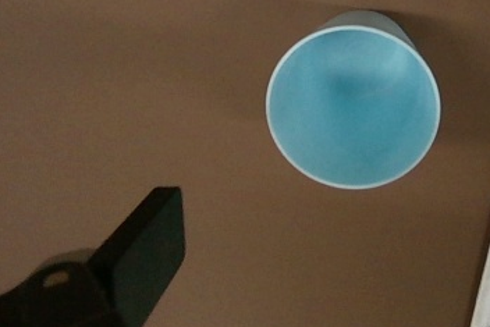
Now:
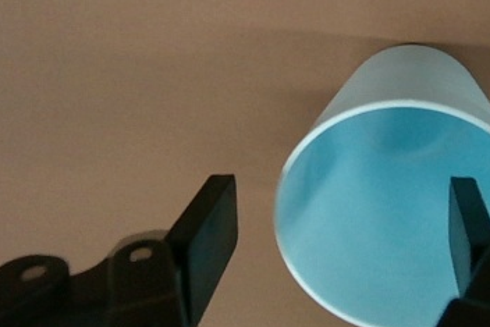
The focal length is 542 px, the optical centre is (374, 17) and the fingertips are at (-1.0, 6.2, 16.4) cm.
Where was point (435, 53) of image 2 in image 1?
[380, 16]
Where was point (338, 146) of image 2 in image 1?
[309, 75]
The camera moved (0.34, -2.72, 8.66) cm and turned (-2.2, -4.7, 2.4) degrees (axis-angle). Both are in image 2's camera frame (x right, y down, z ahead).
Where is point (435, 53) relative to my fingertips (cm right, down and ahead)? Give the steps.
In image 1: (380, 16)
Lens distortion: small
Corrected for the turn = (380, 16) rotated by (2.2, 4.7, -2.4) degrees = (424, -6)
Disparity in y = -6 - 53 = -59 px
Pixels from centre = -6 - 17 = -23 px
Depth = (focal length * move down - pixels from centre * move ahead) / disparity = (542 * (-2.72) - (-23) * 8.66) / (-59) = (-1474.24 - (-199.18)) / (-59) = -1275.06 / (-59) = 21.6 cm
Right of the camera = (x - centre x) * depth / focal length = (435 - 374) * 21.6 / 542 = 2.4 cm
Down from the camera = (y - centre y) * depth / focal length = (53 - 17) * 21.6 / 542 = 1.4 cm
From the fingertips = (right, down, depth) - fingertips = (2.4, 1.4, 21.6) - (-1.0, 6.2, 16.4) = (3.4, -4.8, 5.2) cm
If I closed now, would that point be between the fingertips? no
